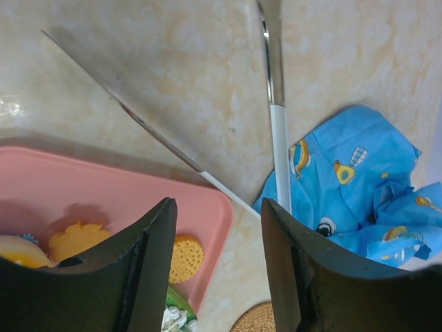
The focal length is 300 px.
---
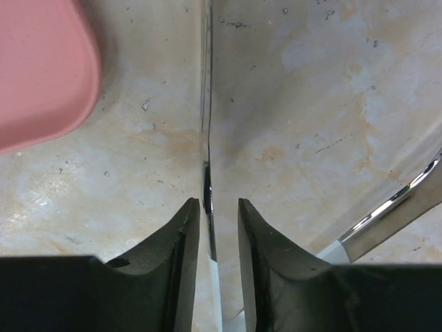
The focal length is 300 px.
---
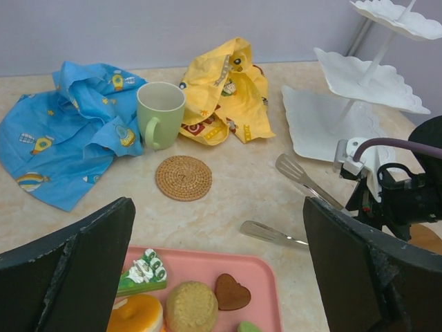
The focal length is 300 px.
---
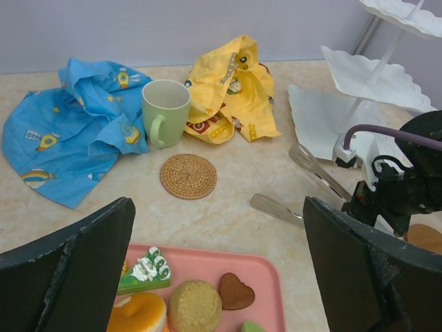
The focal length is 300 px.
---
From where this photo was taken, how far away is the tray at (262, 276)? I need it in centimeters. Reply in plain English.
About 42.4 cm from the camera.

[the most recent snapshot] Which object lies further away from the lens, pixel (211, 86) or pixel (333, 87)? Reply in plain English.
Pixel (333, 87), by depth.

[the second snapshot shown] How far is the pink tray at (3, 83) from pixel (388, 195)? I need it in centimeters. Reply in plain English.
It's about 22.6 cm.

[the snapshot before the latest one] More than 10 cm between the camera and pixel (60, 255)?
no

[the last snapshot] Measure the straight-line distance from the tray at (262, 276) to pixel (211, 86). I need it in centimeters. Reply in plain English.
~36.8 cm

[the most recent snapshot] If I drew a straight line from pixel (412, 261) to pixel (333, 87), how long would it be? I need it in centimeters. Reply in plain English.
Around 82.8 cm, point to point.

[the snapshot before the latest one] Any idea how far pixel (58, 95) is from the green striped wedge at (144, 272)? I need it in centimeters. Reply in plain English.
It comes to 36.4 cm.

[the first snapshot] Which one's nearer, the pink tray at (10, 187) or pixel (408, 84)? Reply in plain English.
The pink tray at (10, 187), by the look of it.

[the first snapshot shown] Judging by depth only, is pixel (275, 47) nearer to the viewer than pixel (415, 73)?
yes

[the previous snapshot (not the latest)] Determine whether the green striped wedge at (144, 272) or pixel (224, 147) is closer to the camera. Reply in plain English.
The green striped wedge at (144, 272) is closest.

